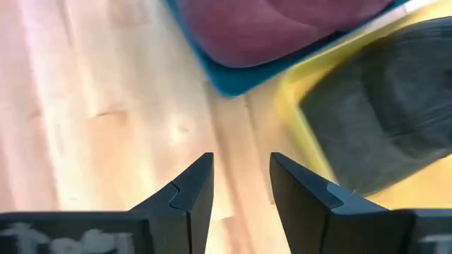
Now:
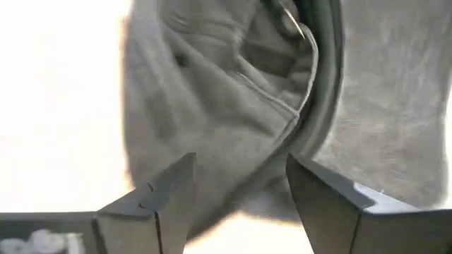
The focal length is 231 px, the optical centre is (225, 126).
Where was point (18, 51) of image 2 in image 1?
out of view
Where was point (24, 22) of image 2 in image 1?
out of view
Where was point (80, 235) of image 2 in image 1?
on the gripper
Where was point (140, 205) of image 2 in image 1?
on the gripper
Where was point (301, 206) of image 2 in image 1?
on the gripper
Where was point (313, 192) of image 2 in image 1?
on the gripper
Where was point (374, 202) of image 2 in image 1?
on the gripper
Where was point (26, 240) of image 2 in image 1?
on the gripper
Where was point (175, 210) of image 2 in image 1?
on the gripper
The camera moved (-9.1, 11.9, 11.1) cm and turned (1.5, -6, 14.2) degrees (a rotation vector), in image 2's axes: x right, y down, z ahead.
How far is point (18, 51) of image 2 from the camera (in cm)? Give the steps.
Match in image 1: out of view, so can't triangulate
Depth by eye ≈ 15.5 cm
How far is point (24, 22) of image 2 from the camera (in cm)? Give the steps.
Match in image 1: out of view, so can't triangulate
Depth by eye ≈ 15.7 cm
